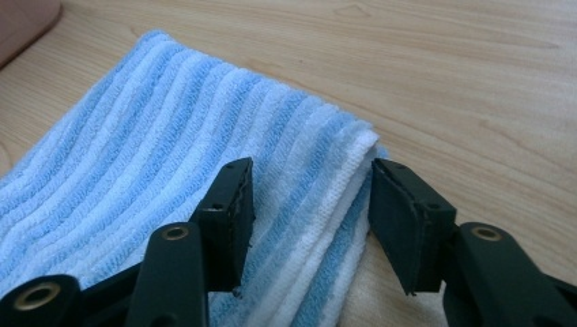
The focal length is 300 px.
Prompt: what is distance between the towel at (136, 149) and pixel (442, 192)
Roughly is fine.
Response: About 12 centimeters.

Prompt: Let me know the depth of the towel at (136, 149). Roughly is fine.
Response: 11 centimeters, roughly.

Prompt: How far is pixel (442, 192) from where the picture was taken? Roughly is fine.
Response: 11 centimeters or so.

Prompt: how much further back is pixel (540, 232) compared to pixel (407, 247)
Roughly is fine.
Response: Around 3 centimeters deeper.

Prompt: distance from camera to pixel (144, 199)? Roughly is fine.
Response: Roughly 11 centimeters from the viewpoint.

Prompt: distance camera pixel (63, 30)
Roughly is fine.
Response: Depth: 20 centimeters.

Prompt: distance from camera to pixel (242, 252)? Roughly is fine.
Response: Its depth is about 8 centimeters.

